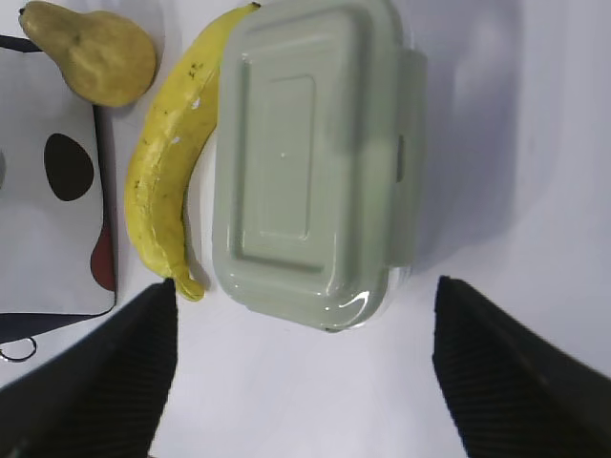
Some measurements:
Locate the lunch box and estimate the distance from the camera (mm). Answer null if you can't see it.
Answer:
(310,162), 195 mm
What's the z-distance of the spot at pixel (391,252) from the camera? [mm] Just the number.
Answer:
180
